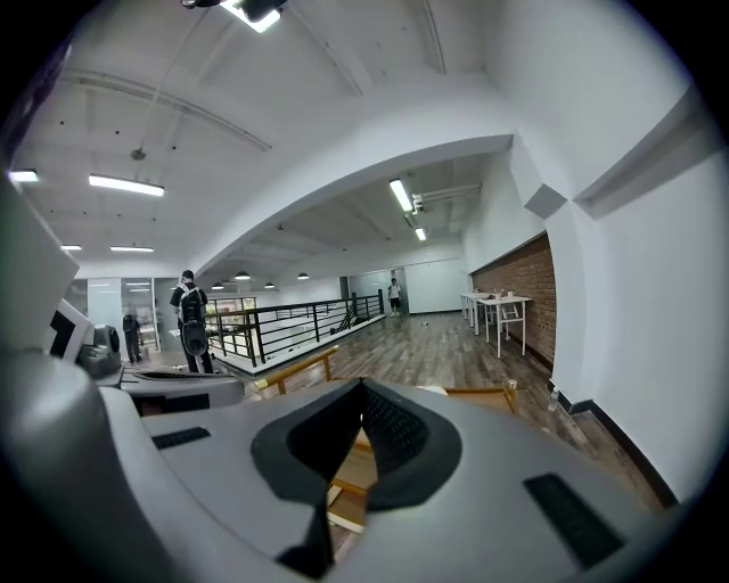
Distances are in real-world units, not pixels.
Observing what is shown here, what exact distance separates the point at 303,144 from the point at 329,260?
384.4 centimetres

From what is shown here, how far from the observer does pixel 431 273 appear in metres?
5.198

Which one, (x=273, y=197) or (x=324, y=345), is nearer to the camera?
(x=273, y=197)

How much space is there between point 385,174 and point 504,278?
107.52 inches

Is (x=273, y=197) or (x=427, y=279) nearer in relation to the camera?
(x=273, y=197)

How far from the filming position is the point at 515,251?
78.46 inches

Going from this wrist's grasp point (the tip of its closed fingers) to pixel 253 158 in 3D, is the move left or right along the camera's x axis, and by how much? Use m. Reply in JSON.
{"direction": "left", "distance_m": 1.760}

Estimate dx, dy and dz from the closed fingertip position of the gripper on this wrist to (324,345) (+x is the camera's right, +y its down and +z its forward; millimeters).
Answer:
(-846, 1039, 3569)

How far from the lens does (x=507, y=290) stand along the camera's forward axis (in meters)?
2.492

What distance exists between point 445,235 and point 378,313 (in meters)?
3.296

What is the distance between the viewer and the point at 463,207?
3.706 m

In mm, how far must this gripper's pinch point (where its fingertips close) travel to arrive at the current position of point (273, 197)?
2455

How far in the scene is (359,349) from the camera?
323.0 centimetres

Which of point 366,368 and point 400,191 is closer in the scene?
point 366,368

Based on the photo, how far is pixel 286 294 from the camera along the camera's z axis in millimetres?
5137

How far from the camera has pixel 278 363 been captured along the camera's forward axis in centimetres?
254.8

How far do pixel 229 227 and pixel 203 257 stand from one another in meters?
1.517

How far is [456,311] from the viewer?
5.059m

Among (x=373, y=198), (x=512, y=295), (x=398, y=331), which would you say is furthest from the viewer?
(x=398, y=331)

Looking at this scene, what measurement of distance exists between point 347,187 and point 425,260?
4145 millimetres

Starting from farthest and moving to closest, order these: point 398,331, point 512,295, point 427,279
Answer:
point 427,279 > point 398,331 > point 512,295

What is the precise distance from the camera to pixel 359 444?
315 mm

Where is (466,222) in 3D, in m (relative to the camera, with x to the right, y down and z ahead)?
(2.967, -2.108, 4.289)

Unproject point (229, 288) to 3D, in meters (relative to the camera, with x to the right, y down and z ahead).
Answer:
(-4.502, -0.254, 4.989)

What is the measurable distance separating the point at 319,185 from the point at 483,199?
2909 millimetres

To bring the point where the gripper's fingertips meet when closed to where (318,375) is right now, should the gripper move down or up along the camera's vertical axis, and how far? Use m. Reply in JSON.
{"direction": "down", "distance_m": 1.031}

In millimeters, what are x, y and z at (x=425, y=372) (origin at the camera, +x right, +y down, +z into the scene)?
(764, 938, 1936)
